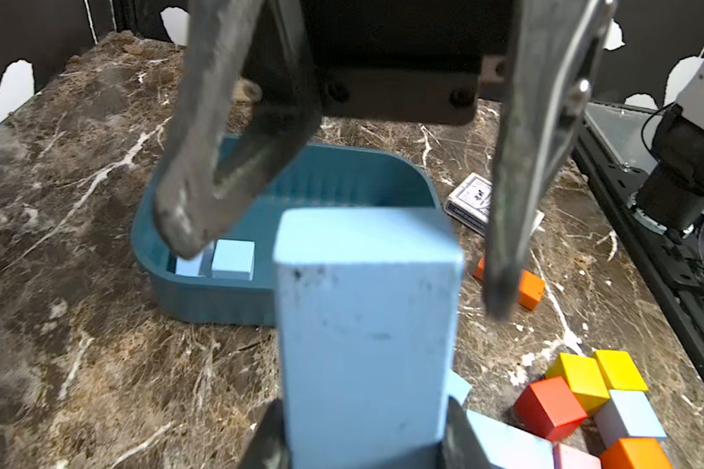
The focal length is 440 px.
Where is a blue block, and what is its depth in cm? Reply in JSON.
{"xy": [366, 264], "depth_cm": 6.4}
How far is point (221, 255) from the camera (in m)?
0.347
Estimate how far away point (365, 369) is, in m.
0.071
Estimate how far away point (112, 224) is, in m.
0.395
